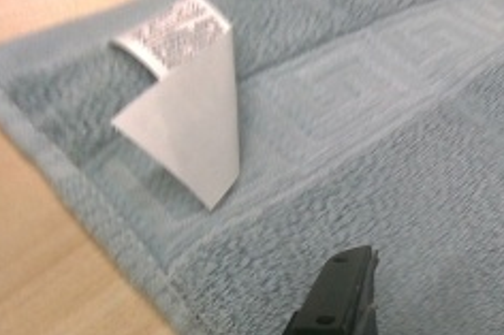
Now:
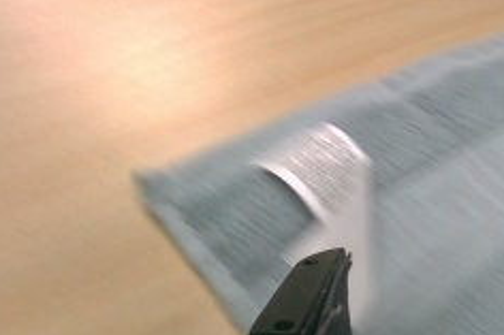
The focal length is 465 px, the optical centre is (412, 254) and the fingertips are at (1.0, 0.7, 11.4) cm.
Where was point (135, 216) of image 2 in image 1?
out of view
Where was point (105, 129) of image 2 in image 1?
out of view
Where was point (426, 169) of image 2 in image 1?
[316, 50]
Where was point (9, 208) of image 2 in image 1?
out of view
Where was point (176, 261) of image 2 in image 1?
out of view
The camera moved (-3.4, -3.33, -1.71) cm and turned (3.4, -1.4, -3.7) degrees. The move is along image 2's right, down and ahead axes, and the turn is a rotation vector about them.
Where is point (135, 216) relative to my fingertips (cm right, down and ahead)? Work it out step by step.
Same point in image 1: out of view, so can't triangulate
Estimated depth ≈ 15.7 cm
Right of the camera = (x − centre x) × depth ÷ focal length = (135 − 412) × 15.7 ÷ 465 = -9.4 cm
Down from the camera = (y − centre y) × depth ÷ focal length = (216 − 254) × 15.7 ÷ 465 = -1.3 cm
Offset = (right, down, depth) − fingertips = (-9.4, -1.3, 15.7) − (1.0, 0.7, 11.4) = (-10.4, -2.0, 4.3) cm
Between the fingers? no
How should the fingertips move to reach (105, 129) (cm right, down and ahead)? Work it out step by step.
Same point in image 1: out of view, so can't triangulate
Estimated depth ≈ 17.3 cm
Right of the camera = (x − centre x) × depth ÷ focal length = (105 − 412) × 17.3 ÷ 465 = -11.4 cm
Down from the camera = (y − centre y) × depth ÷ focal length = (129 − 254) × 17.3 ÷ 465 = -4.7 cm
Offset = (right, down, depth) − fingertips = (-11.4, -4.7, 17.3) − (1.0, 0.7, 11.4) = (-12.4, -5.4, 5.9) cm
Between the fingers? no
